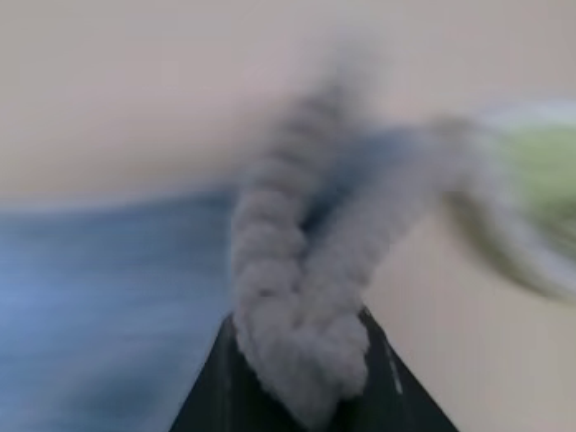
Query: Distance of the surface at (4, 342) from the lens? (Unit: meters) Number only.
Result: 0.158
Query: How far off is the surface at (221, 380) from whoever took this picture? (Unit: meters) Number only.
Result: 0.067
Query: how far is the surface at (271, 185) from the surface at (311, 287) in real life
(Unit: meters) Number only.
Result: 0.024
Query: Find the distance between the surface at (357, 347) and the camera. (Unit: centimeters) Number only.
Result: 7.0
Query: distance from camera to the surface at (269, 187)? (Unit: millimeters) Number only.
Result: 96
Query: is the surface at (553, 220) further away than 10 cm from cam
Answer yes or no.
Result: yes
